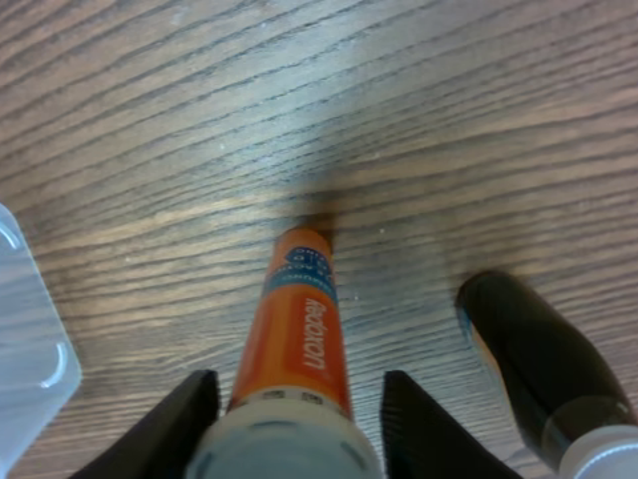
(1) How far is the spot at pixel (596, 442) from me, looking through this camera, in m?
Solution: 0.118 meters
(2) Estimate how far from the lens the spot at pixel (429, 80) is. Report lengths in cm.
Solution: 18.0 centimeters
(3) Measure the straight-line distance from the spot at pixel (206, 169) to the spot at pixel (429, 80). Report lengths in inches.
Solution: 4.1 inches
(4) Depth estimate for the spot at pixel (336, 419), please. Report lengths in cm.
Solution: 7.4 centimeters
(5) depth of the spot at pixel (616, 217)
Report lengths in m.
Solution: 0.194 meters
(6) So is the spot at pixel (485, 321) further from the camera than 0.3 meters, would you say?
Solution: no
